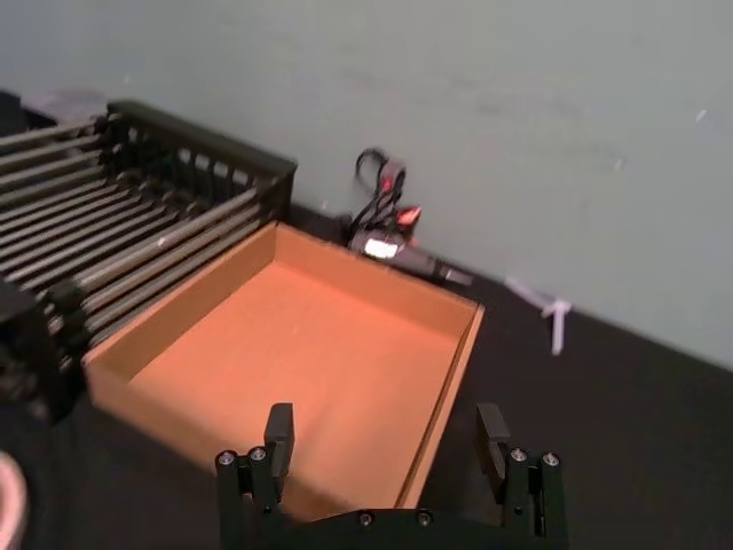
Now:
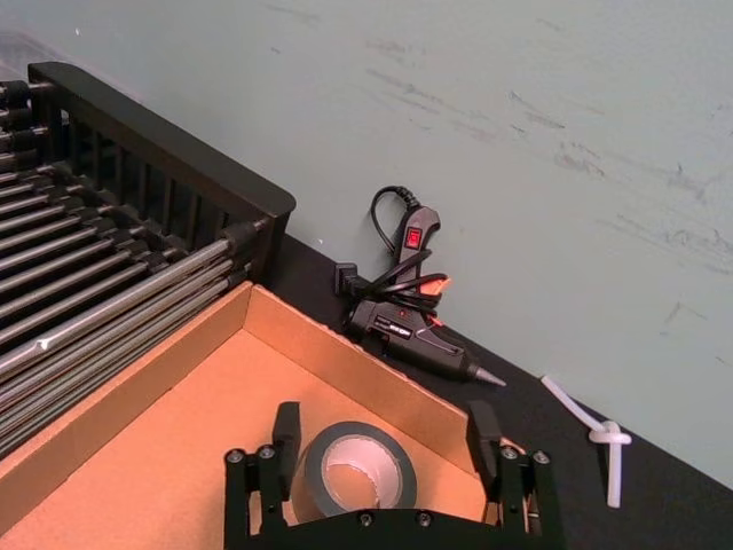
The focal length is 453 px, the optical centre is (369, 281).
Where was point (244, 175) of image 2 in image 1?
[260, 153]
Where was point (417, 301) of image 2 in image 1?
[396, 227]
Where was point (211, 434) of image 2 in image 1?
[261, 318]
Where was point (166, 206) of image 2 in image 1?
[210, 184]
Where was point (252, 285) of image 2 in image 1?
[276, 225]
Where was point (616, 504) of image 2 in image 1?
[558, 348]
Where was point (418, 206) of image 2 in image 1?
[388, 160]
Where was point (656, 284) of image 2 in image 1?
[566, 185]
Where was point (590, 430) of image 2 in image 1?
[542, 310]
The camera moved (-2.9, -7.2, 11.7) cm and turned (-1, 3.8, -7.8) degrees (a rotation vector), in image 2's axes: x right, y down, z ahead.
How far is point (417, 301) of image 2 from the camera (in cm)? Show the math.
Match in image 1: (396, 227)
Lens distortion: small
Without the rotation = (396, 227) rotated by (1, -3.8, 7.8) degrees = (374, 221)
Disparity in y = 221 - 301 = -80 px
Pixels from centre = 221 - 281 = -60 px
Depth = (focal length * move down - pixels from centre * move ahead) / disparity = (453 * (-7.2) - (-60) * 11.7) / (-80) = (-3261.6 - (-702)) / (-80) = -2559.6 / (-80) = 32.0 cm
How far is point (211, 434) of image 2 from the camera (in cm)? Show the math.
Match in image 1: (261, 318)
Lens distortion: small
Without the rotation = (261, 318) rotated by (1, -3.8, 7.8) degrees = (225, 293)
Disparity in y = 293 - 434 = -141 px
Pixels from centre = 293 - 281 = 12 px
Depth = (focal length * move down - pixels from centre * move ahead) / disparity = (453 * (-7.2) - 12 * 11.7) / (-141) = (-3261.6 - 140.4) / (-141) = -3402 / (-141) = 24.1 cm
